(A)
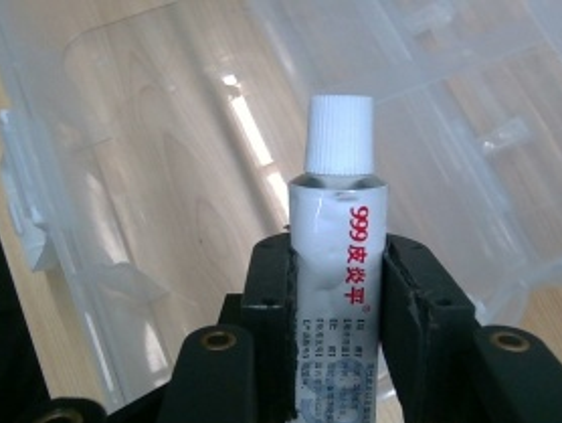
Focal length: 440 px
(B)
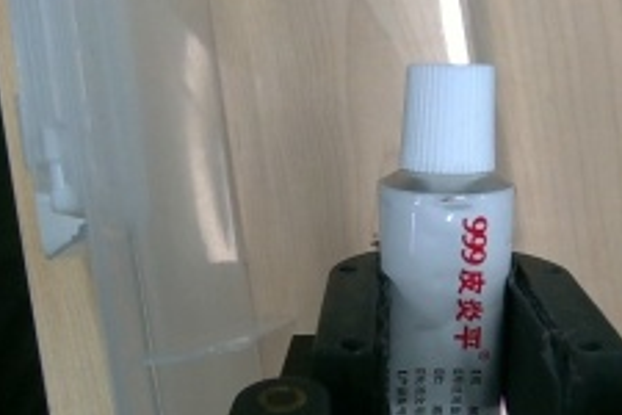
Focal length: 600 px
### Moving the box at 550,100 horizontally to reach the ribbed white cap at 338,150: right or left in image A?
left

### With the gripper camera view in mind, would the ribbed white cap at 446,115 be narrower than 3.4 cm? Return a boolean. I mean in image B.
true

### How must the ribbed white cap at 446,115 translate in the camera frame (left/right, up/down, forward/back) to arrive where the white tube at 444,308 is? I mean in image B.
0.0 cm left / 2.9 cm down / 0.0 cm back

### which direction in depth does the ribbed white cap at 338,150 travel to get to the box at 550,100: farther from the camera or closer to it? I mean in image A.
farther

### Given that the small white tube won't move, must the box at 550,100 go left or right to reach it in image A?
left

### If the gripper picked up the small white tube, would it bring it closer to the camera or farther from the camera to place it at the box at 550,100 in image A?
farther

